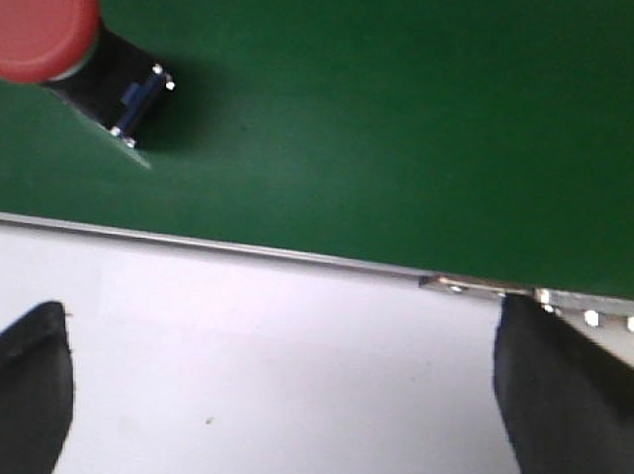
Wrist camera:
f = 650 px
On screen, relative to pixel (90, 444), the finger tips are higher.
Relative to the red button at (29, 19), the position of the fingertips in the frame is lower.
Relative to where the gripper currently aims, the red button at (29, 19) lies 68 mm left and 48 mm up.
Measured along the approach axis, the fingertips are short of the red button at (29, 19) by 75 mm.
